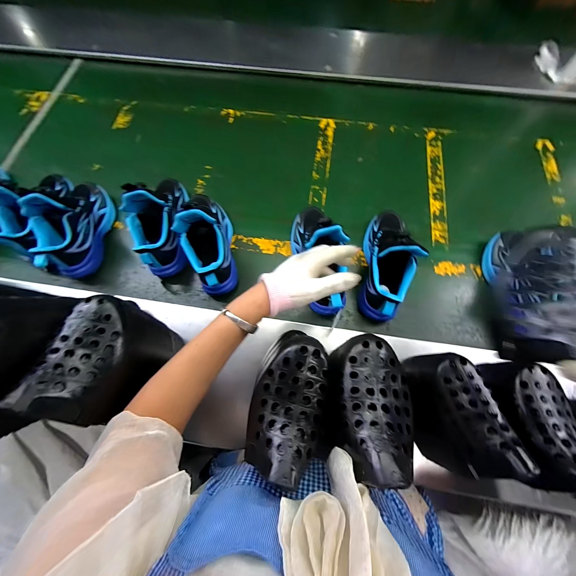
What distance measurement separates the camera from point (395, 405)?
10.21 inches

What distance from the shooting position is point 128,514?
169 mm

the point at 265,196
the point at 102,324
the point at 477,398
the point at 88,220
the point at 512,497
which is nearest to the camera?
the point at 102,324

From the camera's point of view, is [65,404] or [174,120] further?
[174,120]

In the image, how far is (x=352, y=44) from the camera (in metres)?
0.828

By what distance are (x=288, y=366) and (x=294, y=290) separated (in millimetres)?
87

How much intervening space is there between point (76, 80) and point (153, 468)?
111.6cm

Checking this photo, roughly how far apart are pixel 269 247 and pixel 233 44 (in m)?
0.878

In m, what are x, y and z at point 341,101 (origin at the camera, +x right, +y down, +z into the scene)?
(0.154, -0.540, 0.708)

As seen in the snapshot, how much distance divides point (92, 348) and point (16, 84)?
123.8 centimetres

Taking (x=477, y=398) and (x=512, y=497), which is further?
(x=512, y=497)

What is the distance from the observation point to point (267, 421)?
263mm

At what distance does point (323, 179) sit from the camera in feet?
2.107

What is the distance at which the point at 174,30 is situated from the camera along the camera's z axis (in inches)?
34.70

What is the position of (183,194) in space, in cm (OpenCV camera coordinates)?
(-25.4, -22.7, 59.5)

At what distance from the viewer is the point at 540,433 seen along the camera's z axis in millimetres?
311

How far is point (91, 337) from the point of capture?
0.288 m

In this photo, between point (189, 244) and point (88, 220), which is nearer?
point (189, 244)

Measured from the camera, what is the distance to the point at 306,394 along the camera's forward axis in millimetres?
265

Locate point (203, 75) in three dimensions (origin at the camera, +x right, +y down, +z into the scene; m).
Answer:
(-0.272, -0.679, 0.782)

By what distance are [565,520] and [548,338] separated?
0.498 meters

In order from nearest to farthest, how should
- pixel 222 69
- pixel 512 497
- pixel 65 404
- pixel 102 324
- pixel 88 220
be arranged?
pixel 65 404
pixel 102 324
pixel 512 497
pixel 88 220
pixel 222 69

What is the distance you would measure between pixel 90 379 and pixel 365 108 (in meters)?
0.878
